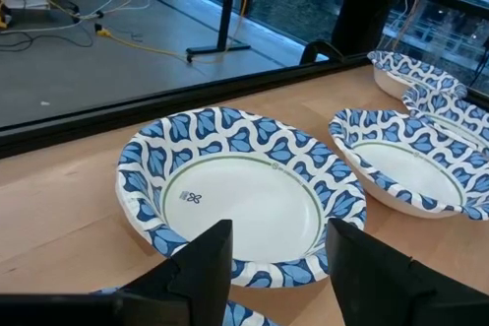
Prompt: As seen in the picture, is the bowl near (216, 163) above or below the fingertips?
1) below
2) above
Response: 2) above

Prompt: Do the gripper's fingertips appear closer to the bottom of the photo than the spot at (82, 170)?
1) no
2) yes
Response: 2) yes

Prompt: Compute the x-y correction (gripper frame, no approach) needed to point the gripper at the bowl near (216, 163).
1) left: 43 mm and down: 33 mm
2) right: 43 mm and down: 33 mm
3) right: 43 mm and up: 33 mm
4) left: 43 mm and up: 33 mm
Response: 1) left: 43 mm and down: 33 mm

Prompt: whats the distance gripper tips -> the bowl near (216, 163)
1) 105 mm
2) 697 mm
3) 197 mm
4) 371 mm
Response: 3) 197 mm

